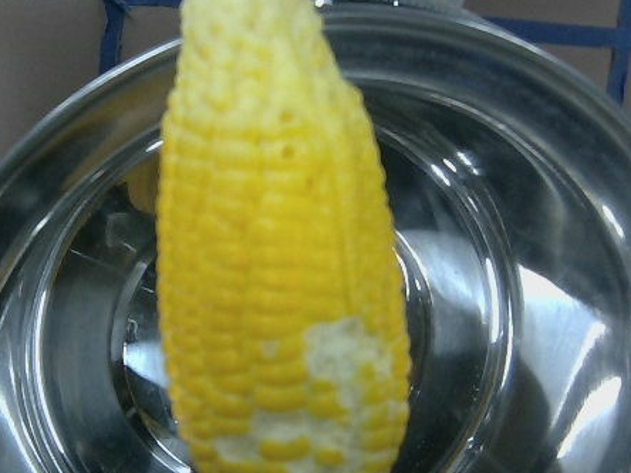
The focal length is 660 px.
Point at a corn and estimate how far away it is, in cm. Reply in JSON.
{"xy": [280, 286], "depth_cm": 10.9}
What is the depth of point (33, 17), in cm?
27.2
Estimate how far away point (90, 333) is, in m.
0.255
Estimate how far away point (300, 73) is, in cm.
11.0
